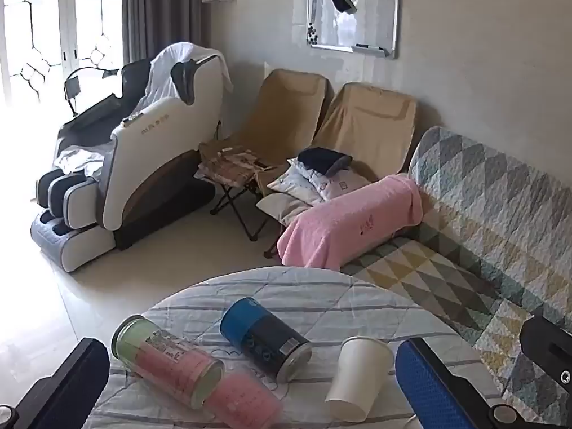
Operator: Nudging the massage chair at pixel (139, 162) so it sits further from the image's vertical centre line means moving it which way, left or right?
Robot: left
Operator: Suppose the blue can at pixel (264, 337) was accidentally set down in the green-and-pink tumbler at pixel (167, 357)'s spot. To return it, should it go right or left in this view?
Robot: right
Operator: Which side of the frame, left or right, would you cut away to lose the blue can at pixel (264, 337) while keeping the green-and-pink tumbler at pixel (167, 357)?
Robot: right
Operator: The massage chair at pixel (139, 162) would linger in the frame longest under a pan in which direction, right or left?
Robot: left
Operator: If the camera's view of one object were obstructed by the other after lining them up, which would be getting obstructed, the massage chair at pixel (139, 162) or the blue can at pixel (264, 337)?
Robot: the massage chair
